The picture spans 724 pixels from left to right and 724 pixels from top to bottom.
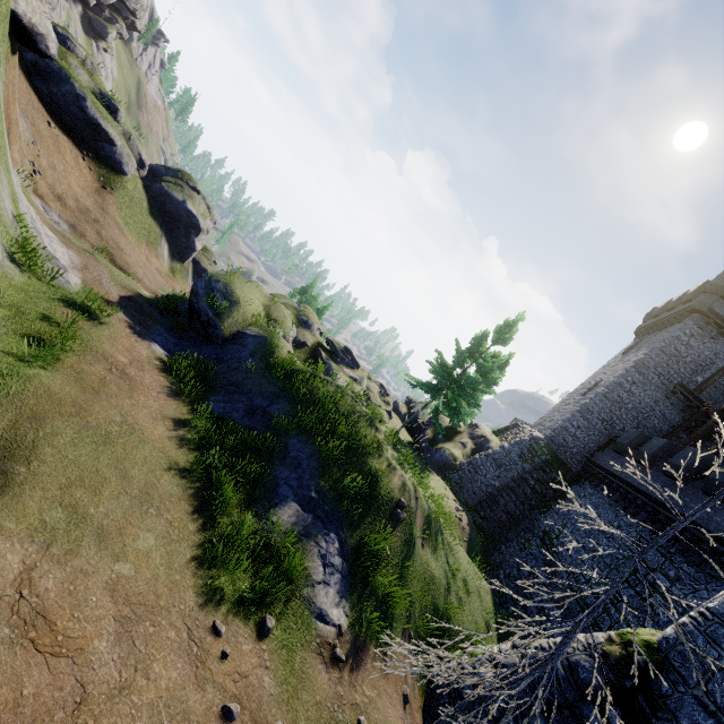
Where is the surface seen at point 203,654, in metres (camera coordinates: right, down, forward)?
(-2.54, 4.67, 5.78)

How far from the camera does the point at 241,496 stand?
925cm

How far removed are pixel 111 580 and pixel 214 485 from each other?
131 inches

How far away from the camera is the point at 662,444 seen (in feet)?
65.8

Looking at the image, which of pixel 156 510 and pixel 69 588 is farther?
pixel 156 510

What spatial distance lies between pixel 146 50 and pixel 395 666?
112710mm

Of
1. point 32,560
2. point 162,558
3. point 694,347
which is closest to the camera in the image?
point 32,560

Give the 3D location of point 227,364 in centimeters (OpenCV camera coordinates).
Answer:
(-522, 11, 1411)

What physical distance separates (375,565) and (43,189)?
22.1m

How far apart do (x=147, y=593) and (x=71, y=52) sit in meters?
29.4

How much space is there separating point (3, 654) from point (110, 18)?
275ft

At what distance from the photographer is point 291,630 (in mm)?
7176

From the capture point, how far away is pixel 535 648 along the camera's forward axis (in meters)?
9.60

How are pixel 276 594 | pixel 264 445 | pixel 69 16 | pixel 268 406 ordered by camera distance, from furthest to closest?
pixel 69 16
pixel 268 406
pixel 264 445
pixel 276 594

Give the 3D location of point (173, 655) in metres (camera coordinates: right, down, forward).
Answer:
(-2.84, 4.43, 5.46)

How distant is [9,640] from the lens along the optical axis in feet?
14.1

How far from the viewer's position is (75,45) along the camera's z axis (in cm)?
2084

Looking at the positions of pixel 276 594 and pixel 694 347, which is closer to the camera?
pixel 276 594

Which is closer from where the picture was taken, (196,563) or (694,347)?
(196,563)

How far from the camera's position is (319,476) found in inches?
413

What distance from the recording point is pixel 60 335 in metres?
9.77

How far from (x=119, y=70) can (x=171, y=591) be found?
97.7 m

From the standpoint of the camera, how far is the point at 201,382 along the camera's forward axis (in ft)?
42.3
